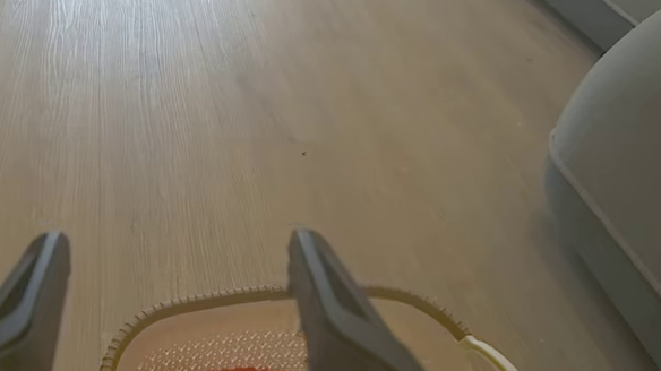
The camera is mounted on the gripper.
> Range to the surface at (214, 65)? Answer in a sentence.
From where the picture was taken, the surface at (214, 65) is about 37.8 in away.
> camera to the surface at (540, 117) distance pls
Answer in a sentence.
In this image, the depth of the surface at (540, 117) is roughly 42.0 in.
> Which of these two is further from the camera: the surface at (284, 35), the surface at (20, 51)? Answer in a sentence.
From the camera's viewpoint, the farther of the surface at (284, 35) and the surface at (20, 51) is the surface at (284, 35).
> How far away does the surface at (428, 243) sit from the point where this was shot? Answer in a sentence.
The surface at (428, 243) lies at roughly 30.3 in from the camera.
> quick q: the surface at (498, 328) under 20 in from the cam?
No.
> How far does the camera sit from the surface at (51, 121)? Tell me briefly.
The depth of the surface at (51, 121) is 29.7 in.
